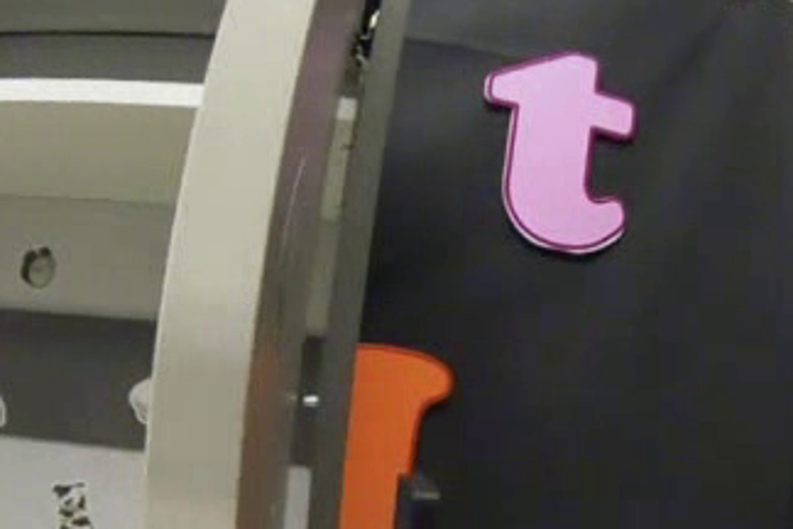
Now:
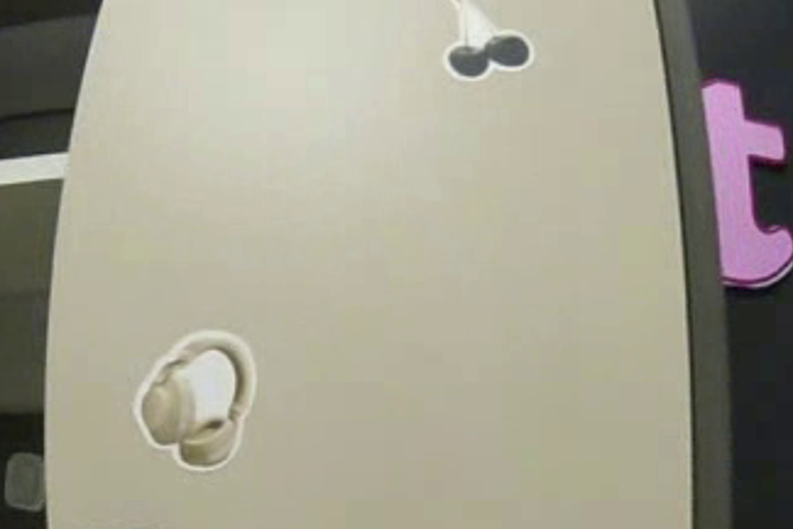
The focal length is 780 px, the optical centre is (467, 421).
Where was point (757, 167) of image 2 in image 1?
[599, 139]
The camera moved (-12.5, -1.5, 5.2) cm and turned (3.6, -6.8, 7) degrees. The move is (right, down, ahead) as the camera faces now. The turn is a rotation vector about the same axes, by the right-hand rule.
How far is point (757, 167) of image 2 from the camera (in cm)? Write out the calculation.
Match in image 1: (599, 139)
Lens distortion: too large to triangulate
Estimated depth ≈ 84.1 cm
